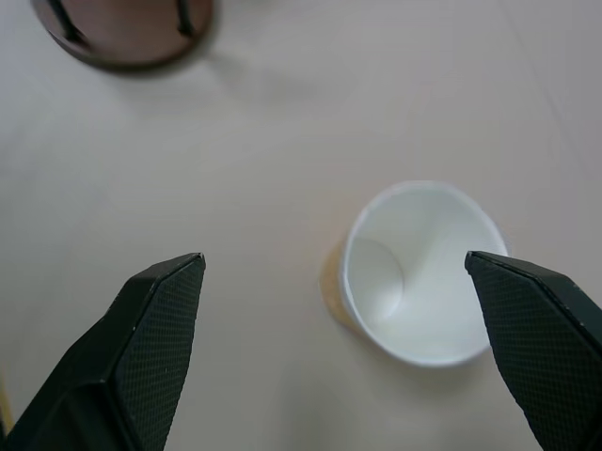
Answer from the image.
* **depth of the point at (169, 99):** 9 in
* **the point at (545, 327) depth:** 3 in
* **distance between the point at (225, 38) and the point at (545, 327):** 10 in
